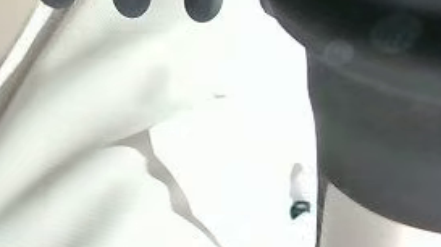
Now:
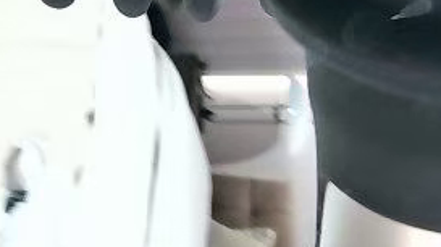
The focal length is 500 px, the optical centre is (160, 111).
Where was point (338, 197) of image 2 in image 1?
on the gripper
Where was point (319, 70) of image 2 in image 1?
on the gripper
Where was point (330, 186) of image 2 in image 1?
on the gripper
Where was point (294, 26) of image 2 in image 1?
on the gripper
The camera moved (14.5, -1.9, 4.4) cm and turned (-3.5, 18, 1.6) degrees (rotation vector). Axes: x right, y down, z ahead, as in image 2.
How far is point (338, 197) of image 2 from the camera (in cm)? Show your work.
In image 1: it moves with the camera, so can't triangulate
Depth by eye ≈ 7.3 cm
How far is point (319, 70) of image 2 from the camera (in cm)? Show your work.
In image 1: it moves with the camera, so can't triangulate
Depth by eye ≈ 6.5 cm
